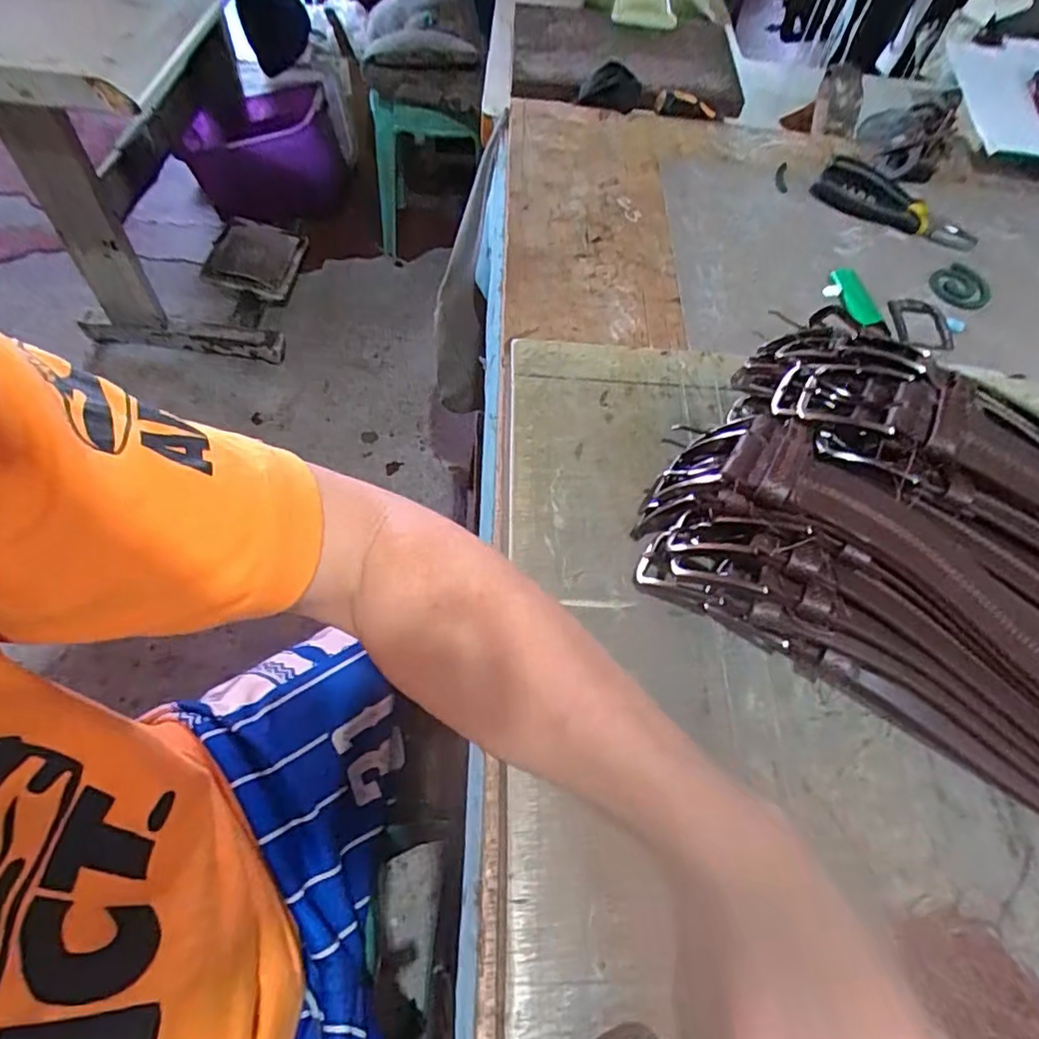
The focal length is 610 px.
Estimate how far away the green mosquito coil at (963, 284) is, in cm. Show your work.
Edge pixels: (929, 286), (989, 286)
True span across the line of sight ≈ 5.6 cm
Apparent span = 989 − 929 = 60 px
Distance = focal length × true span / apparent span = 610 × 5.6 / 60 = 56.9 cm
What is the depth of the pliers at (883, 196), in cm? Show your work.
Edge pixels: (822, 171), (973, 246)
True span across the line of sight ≈ 16.5 cm
Apparent span = √((973 − 822)² + (246 − 171)²) = 169 px
Distance = focal length × true span / apparent span = 610 × 16.5 / 169 = 59.6 cm
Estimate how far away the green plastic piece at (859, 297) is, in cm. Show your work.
Edge pixels: (837, 268), (873, 326)
True span across the line of sight ≈ 6.1 cm
Apparent span = √((873 − 837)² + (326 − 268)²) = 68 px
Distance = focal length × true span / apparent span = 610 × 6.1 / 68 = 54.7 cm
